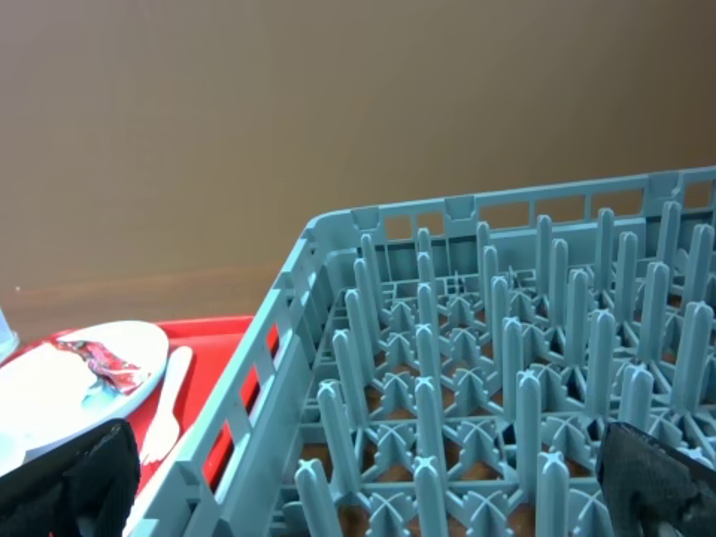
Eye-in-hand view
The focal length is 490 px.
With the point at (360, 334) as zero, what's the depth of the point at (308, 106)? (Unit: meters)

0.202

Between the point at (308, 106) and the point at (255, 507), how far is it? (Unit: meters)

0.436

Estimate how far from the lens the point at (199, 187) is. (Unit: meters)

0.624

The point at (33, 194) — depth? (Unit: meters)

0.657

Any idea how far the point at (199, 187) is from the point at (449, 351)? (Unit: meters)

0.398

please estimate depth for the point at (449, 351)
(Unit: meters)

0.400

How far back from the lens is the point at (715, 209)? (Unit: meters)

0.446

